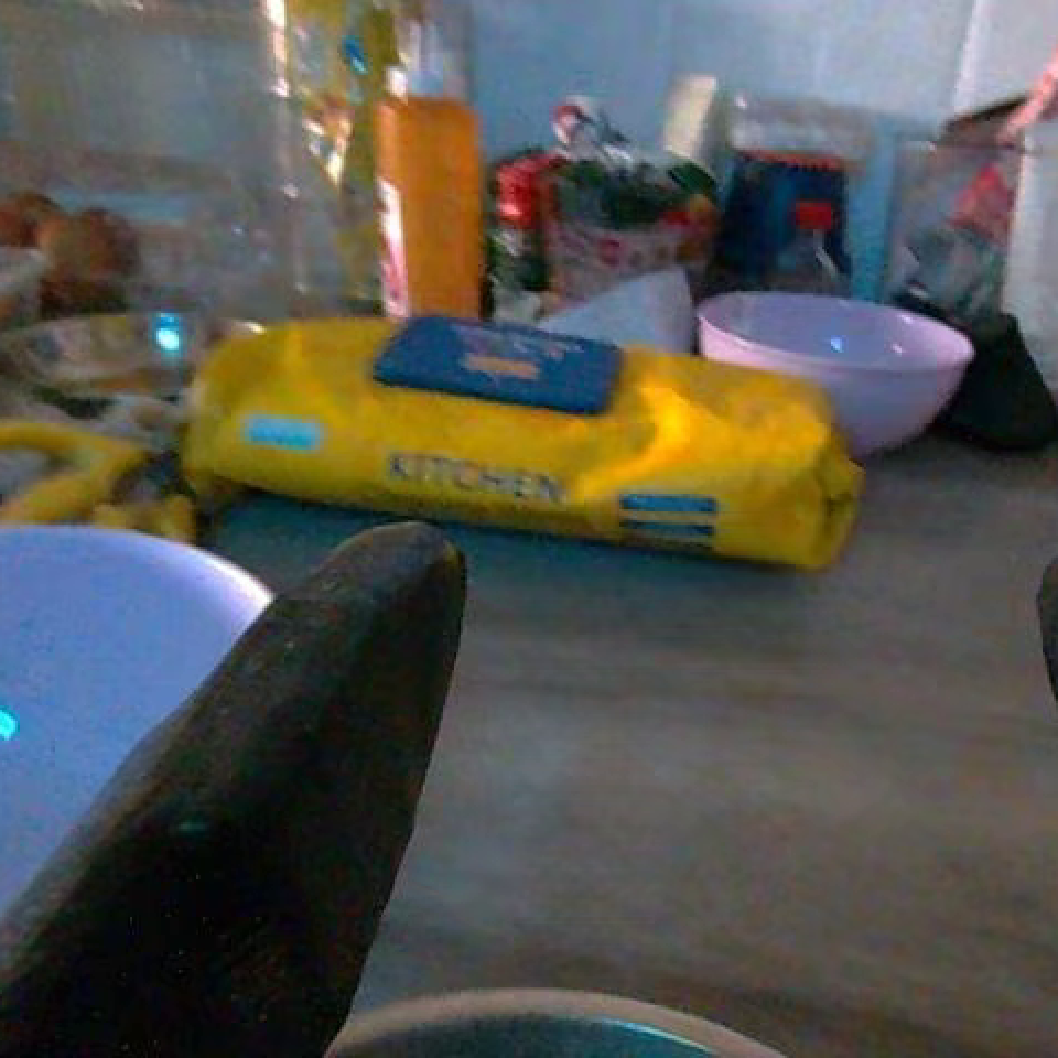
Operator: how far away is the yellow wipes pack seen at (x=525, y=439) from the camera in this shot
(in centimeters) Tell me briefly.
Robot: Measured from the camera, the yellow wipes pack seen at (x=525, y=439) is 31.5 centimeters away.
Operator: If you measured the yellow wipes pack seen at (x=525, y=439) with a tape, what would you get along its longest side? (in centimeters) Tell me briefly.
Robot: At full length, the yellow wipes pack seen at (x=525, y=439) measures close to 24.4 centimeters.
